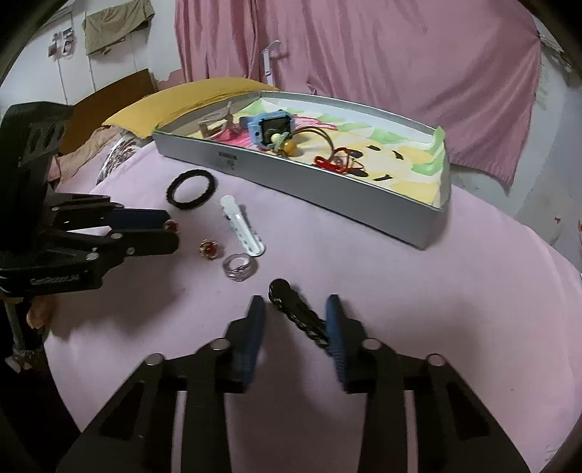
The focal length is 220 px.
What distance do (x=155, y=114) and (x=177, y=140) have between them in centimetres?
42.7

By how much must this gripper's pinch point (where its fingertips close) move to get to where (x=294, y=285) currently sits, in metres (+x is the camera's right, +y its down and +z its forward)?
(0.000, -0.012, 0.008)

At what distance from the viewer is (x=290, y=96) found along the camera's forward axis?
34.8 centimetres

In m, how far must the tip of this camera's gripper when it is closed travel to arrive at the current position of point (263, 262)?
0.038

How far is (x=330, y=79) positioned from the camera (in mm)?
1008

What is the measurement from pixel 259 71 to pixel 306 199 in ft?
4.750

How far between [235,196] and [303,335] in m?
0.132

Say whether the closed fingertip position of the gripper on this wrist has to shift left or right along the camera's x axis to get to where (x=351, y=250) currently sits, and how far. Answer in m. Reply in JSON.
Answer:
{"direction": "right", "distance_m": 0.040}

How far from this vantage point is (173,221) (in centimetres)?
16.4

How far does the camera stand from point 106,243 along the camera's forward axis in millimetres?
97

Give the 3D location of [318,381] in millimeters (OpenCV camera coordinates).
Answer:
(13, 71, 101)

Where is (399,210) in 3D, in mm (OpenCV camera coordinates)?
(71, -23, 136)

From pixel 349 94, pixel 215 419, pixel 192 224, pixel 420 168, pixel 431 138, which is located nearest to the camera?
pixel 215 419

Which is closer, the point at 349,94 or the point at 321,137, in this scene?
the point at 321,137

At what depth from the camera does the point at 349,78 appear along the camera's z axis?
954 mm

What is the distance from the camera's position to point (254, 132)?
8.55 inches

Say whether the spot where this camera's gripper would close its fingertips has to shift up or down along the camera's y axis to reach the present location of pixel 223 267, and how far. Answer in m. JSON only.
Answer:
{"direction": "up", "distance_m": 0.022}

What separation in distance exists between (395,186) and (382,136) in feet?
0.458

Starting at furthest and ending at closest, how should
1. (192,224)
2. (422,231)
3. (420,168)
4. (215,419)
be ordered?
(420,168), (192,224), (422,231), (215,419)

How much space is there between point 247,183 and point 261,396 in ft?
0.569

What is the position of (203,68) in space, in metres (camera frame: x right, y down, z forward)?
(-0.730, -1.453, 1.291)

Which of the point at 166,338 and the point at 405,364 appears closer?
the point at 405,364

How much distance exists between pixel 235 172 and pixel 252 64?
4.623 feet

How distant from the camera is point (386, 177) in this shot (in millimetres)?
202

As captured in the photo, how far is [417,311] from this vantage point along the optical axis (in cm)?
12.2

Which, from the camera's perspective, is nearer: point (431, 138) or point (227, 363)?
point (227, 363)

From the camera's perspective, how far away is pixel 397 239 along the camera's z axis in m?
0.158
